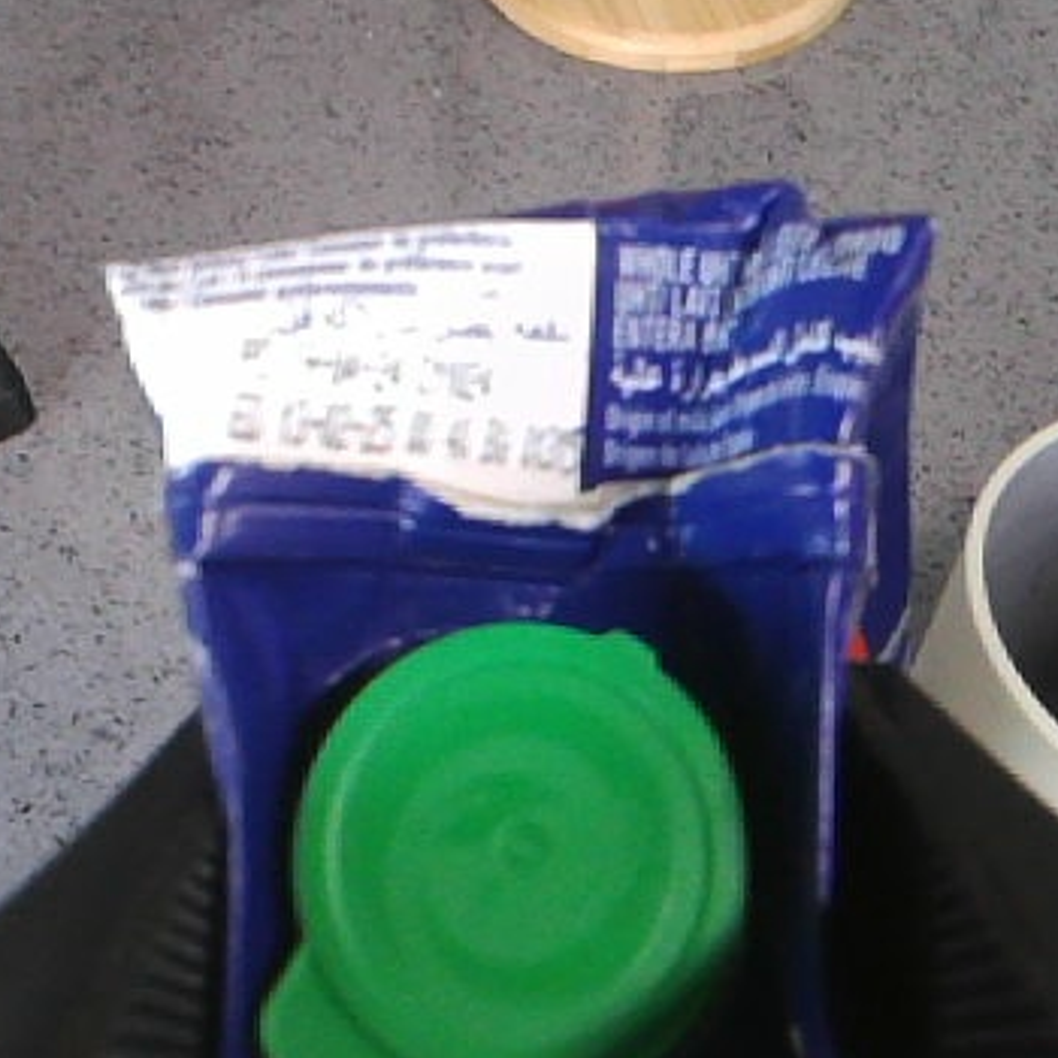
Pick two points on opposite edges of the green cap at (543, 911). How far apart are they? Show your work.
Physical size ~ 2.7 cm
Edges: (293, 864), (736, 948)
Size in pixels = sqrt((736 - 293)**2 + (948 - 864)**2) = 451 px
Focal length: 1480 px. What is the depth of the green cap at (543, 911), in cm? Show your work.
Distance from the camera = focal length * physical size / size in pixels = 1480 * 2.7 / 451 = 8.9 cm
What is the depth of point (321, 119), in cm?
45.7
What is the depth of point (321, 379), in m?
0.098
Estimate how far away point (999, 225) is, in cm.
43.0
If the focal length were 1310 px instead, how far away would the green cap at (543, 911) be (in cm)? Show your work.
Distance from the camera = focal length * physical size / size in pixels = 1310 * 2.7 / 451 = 7.8 cm
